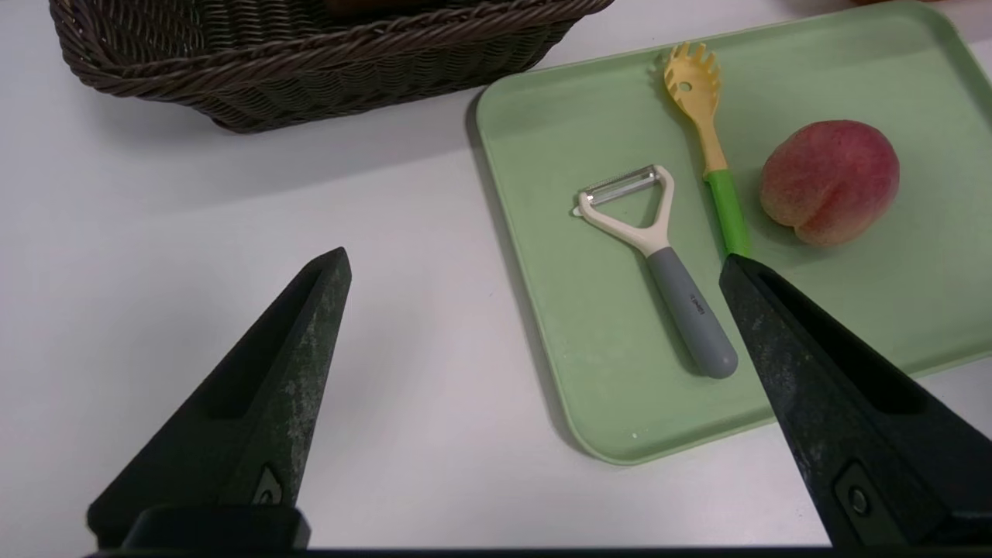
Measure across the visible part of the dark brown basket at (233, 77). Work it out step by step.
Physical span ≈ 26.4 cm
Edge pixels: (69, 67), (532, 67)
Span in pixels = 532 - 69 = 463 px
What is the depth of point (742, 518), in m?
0.282
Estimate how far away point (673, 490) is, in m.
0.285
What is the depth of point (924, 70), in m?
0.379
